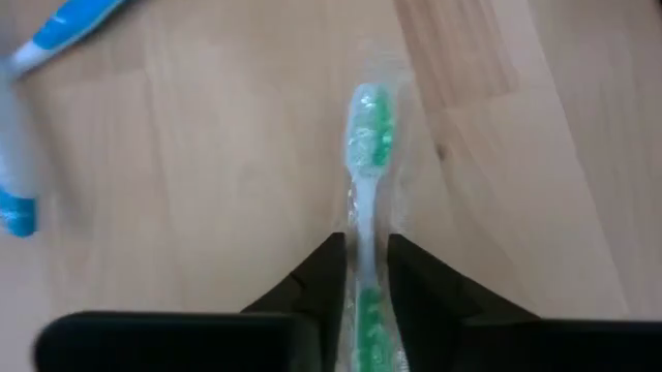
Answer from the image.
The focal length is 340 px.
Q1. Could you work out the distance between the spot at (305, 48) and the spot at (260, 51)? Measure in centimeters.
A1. 1.7 centimetres.

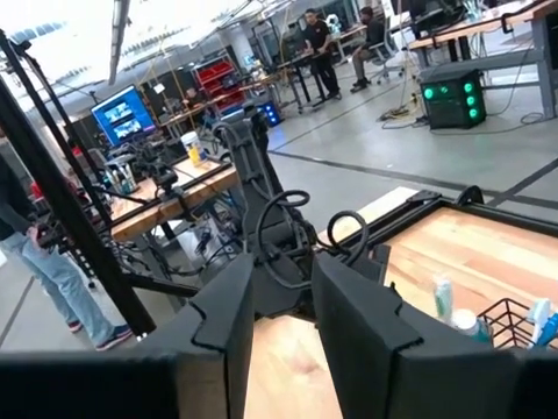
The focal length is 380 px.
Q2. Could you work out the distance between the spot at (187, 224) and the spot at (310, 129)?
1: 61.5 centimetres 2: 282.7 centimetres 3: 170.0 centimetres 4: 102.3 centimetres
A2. 2

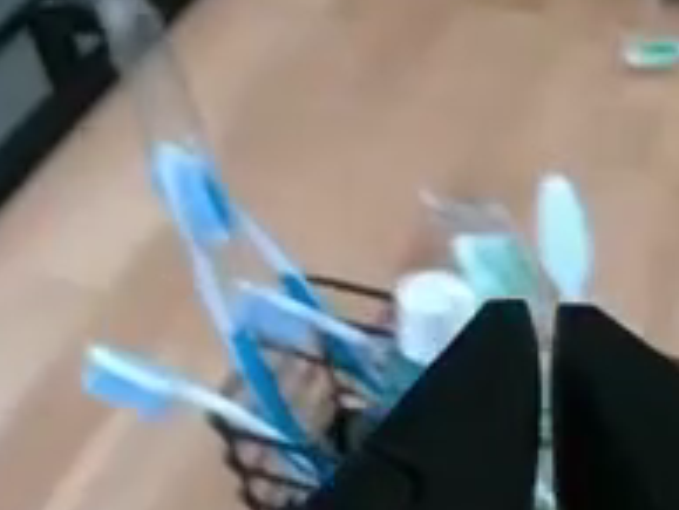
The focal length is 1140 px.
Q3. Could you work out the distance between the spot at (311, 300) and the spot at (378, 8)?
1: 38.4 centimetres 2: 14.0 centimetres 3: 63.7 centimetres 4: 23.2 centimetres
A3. 1

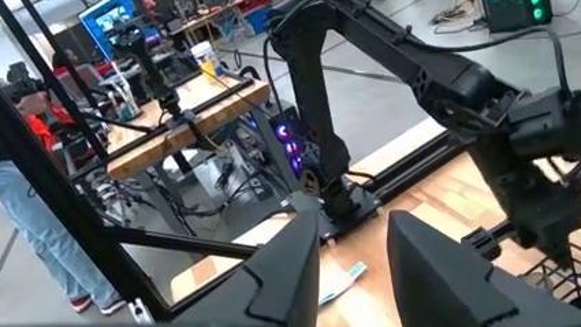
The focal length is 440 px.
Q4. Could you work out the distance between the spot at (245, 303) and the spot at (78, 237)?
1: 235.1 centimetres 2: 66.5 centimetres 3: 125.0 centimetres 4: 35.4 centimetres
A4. 2

